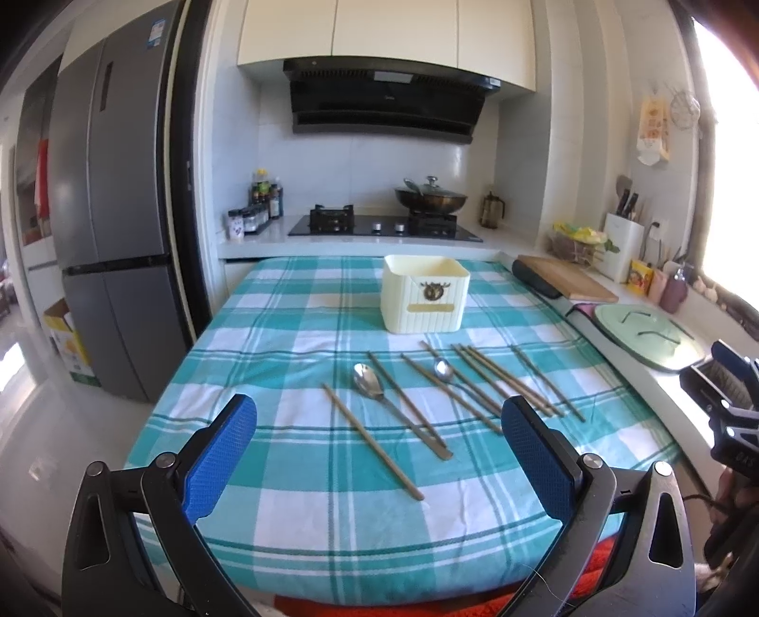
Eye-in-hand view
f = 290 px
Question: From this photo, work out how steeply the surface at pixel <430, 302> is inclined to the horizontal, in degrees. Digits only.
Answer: 88

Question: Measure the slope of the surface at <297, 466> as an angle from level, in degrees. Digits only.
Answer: 0

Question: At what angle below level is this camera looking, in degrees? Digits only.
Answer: 27

